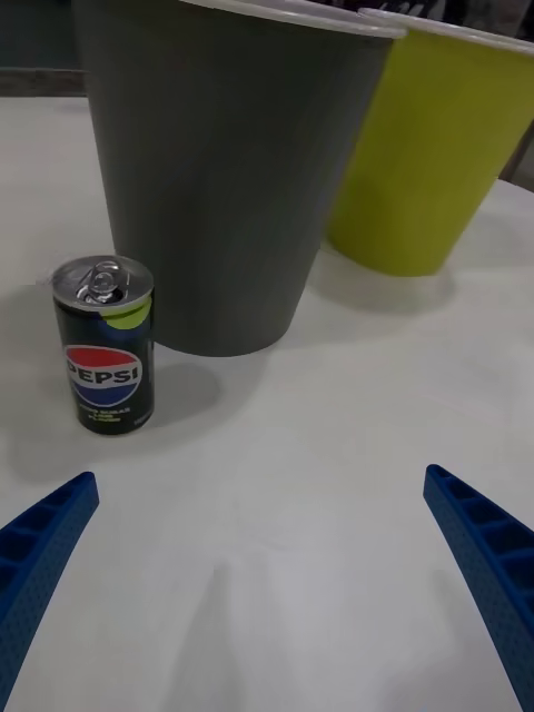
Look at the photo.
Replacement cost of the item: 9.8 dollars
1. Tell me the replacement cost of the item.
The replacement cost of the item is 9.8 dollars.
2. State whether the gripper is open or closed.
It is open.
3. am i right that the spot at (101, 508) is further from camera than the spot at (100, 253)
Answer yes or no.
no
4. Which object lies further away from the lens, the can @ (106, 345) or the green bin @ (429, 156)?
the green bin
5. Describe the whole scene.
A small dark Pepsi can stands on a white surface, next to a large dark gray container. A yellow-green container sits behind it to the right. Two blue gripper fingers reach in from the lower left and lower right edges.
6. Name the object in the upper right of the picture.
It is a yellow-green, bucket-like container with a pale rim.
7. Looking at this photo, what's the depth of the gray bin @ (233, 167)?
~24.4 centimeters
